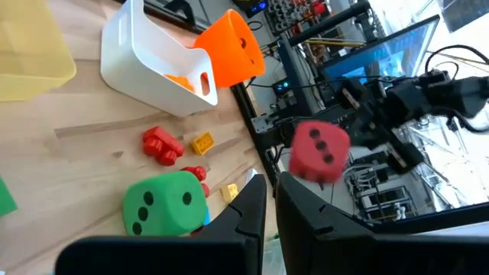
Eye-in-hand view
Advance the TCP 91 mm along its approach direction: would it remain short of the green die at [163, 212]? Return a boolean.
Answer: True
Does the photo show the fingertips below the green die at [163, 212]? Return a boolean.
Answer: False
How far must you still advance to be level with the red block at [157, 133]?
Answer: 26.5 cm
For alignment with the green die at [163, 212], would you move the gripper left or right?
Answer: Left
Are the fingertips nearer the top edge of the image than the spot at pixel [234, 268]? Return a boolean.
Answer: True
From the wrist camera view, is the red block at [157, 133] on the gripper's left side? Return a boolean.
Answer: True
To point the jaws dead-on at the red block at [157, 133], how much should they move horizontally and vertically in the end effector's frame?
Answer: Left 14.9 cm / down 6.5 cm
